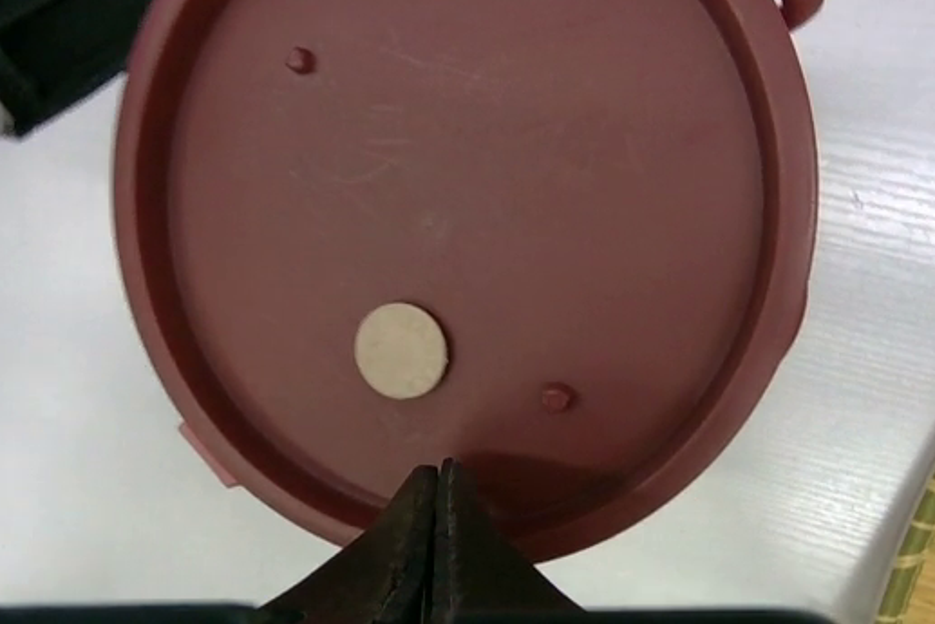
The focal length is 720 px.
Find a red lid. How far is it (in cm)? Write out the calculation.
Location: (545, 147)
Edges: (120, 254), (811, 254)
Span in the image = 811 - 120 = 691 px
Physical span: about 14.4 cm
Distance = focal length * physical span / span in the image = 720 * 14.4 / 691 = 15.0 cm
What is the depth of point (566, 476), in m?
0.15
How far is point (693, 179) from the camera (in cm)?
13.0
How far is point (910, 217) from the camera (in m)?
0.26
